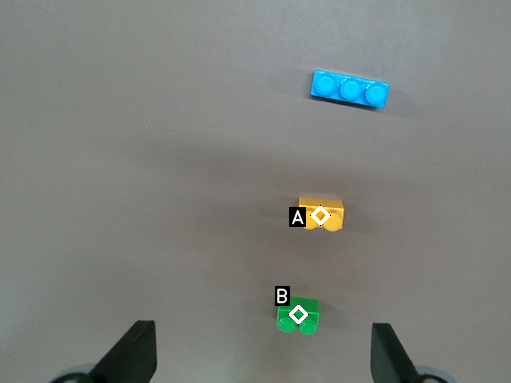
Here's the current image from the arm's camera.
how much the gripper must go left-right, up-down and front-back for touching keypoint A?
0.054 meters right; 0.002 meters up; 0.335 meters forward.
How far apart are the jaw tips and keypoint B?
Roughly 0.406 meters.
